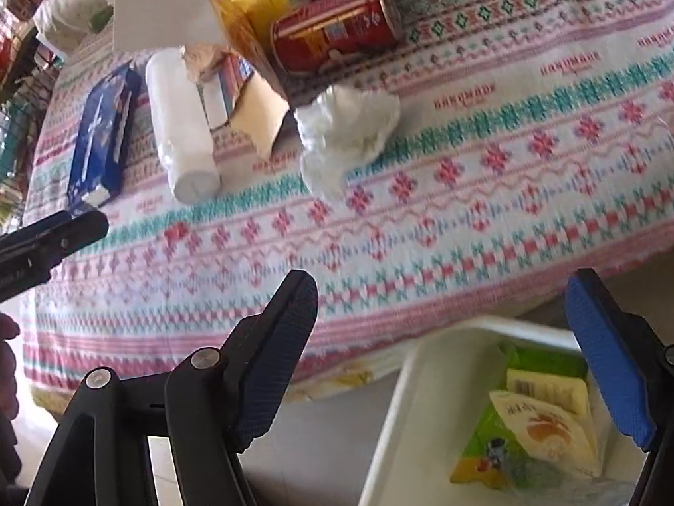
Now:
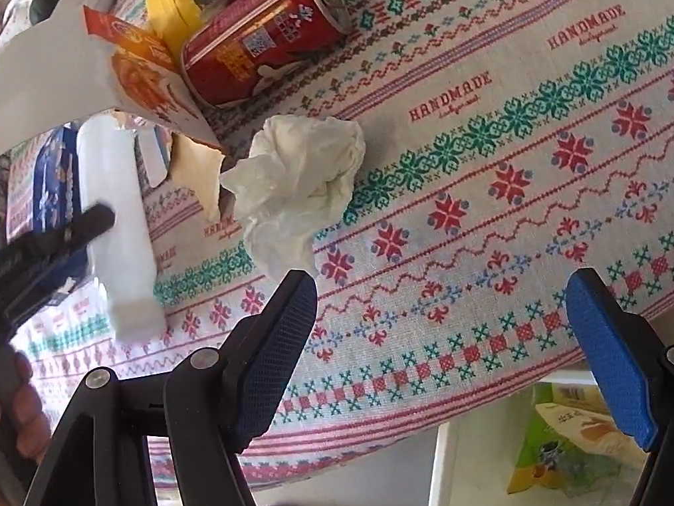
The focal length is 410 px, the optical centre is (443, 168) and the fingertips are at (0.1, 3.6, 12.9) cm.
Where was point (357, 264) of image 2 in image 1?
[374, 200]
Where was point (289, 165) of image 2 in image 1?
[344, 117]
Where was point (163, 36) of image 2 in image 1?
[249, 12]
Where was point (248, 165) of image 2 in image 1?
[312, 111]
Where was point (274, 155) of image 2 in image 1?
[333, 109]
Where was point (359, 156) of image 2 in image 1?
[394, 123]
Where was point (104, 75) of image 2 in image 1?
[217, 23]
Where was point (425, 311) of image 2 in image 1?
[419, 238]
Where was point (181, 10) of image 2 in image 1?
out of view
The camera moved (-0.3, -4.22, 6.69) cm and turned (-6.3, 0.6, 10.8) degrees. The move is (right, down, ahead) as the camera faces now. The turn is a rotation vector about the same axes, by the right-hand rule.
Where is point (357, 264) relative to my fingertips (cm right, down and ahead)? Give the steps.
In image 1: (374, 200)
Lens distortion: small
With the camera's turn undone = (374, 200) rotated by (6.3, -0.6, -10.8) degrees = (373, 168)
Shift in y = 168 - 264 = -96 px
Pixels from centre = 168 - 168 = 0 px
Depth = (focal length * move down - pixels from centre * move ahead) / shift = (410 * (-4.22) - 0 * 6.69) / (-96) = (-1730.2 - 0) / (-96) = -1730.2 / (-96) = 18.0 cm
Right of the camera ~ -3.9 cm
Down from the camera ~ 4.4 cm
Offset = (right, down, depth) - fingertips = (-3.9, 4.4, 18.0) - (0.1, 3.6, 12.9) = (-4.0, 0.8, 5.1) cm
If I closed now, would that point be between the fingertips? no
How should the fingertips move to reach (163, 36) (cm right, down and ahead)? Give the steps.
In image 1: (249, 12)
Lens distortion: too large to triangulate
Estimated depth ~ 21.9 cm
Right of the camera ~ -18.8 cm
Down from the camera ~ -8.9 cm
Offset = (right, down, depth) - fingertips = (-18.8, -8.9, 21.9) - (0.1, 3.6, 12.9) = (-18.9, -12.5, 9.0) cm
If I closed now, would that point be between the fingertips? no
